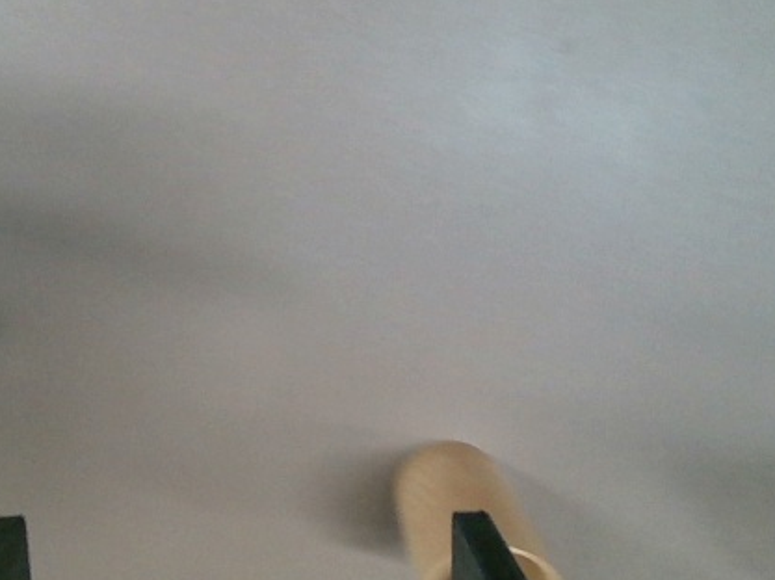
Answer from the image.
### Moving forward 200 millimeters along where it's aimed, does the hand stay short of the brown cup @ x=432, y=500? (Y/N)
Y

### If I wanted my jaws lined up with the brown cup @ x=432, y=500, how far would I slide sideways? No need to be exact.
107 millimeters right

